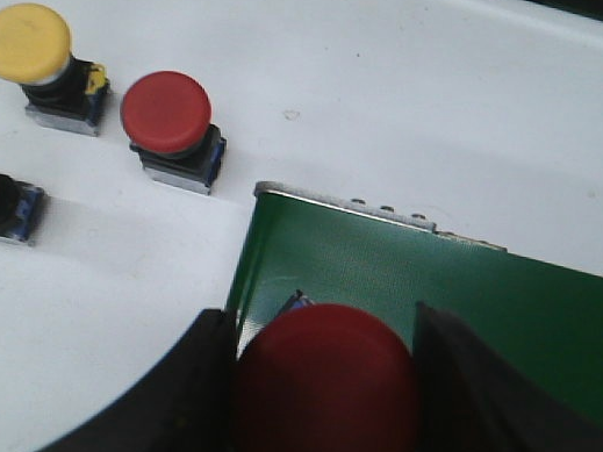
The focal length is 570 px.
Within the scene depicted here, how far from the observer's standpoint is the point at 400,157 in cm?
32.8

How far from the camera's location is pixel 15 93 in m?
0.327

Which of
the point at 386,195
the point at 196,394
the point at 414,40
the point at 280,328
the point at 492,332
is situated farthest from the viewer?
the point at 414,40

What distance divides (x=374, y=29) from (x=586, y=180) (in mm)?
155

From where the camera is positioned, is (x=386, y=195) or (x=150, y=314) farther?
(x=386, y=195)

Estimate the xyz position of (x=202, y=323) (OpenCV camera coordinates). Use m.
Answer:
(-0.019, 0.019, 0.113)

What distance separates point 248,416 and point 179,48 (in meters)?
0.277

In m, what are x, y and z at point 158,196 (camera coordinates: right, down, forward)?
(-0.078, -0.016, 0.316)

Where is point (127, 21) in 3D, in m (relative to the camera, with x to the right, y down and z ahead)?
(-0.102, -0.121, 0.340)

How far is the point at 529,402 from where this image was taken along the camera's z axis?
8.3cm

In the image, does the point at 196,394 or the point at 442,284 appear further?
the point at 442,284

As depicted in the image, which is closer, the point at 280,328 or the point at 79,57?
the point at 280,328

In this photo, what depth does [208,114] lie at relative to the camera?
0.826ft

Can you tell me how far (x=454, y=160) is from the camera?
1.082 ft

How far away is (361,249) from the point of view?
9.55 inches

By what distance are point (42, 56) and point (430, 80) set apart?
0.210m

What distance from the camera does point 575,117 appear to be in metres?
0.340

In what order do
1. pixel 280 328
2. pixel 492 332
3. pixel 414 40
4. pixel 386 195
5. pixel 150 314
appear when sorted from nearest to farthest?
pixel 280 328 < pixel 492 332 < pixel 150 314 < pixel 386 195 < pixel 414 40

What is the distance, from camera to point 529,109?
340mm

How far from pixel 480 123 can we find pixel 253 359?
0.878ft

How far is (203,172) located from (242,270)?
0.230 feet

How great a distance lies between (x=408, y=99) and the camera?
13.29 inches

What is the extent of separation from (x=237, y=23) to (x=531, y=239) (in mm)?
214
